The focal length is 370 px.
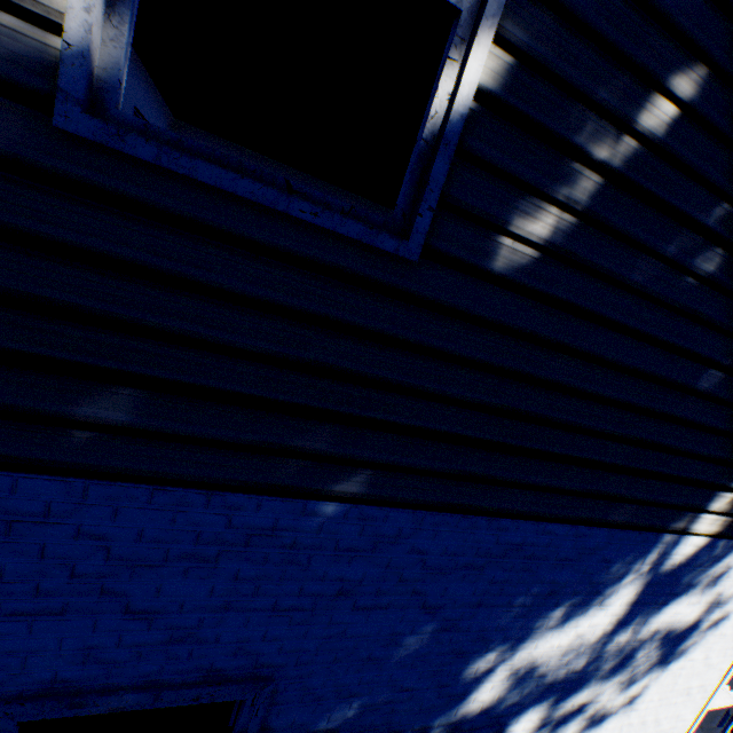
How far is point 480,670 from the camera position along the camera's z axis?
210 centimetres

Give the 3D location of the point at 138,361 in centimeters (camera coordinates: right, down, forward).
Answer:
(-69, -2, 111)

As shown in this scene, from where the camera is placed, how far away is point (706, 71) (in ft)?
4.54

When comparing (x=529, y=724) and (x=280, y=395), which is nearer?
(x=280, y=395)

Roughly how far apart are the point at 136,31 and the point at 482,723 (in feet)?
28.1

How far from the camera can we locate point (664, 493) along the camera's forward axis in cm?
211

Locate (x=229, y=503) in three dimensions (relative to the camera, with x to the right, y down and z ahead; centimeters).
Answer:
(-50, 50, 134)

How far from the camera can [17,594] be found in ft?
4.00

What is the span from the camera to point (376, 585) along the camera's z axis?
1674 mm

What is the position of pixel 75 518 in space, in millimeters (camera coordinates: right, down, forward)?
(-953, 496, 1198)

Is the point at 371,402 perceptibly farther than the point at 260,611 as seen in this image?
No

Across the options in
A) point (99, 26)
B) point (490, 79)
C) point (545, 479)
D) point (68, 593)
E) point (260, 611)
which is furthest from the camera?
point (545, 479)

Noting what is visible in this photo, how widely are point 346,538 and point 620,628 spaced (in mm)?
2203

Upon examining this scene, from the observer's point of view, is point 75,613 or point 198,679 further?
point 198,679

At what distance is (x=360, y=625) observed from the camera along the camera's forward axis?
1720 mm

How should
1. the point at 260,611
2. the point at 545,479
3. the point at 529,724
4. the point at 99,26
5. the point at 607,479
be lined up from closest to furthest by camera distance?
the point at 99,26
the point at 260,611
the point at 545,479
the point at 607,479
the point at 529,724

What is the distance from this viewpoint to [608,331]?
163 cm

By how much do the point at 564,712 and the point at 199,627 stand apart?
105 inches

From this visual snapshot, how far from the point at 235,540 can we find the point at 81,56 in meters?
1.50

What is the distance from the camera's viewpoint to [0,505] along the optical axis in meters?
1.12

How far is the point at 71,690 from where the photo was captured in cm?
138

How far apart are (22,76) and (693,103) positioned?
7.10ft

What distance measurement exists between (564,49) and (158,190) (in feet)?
4.46
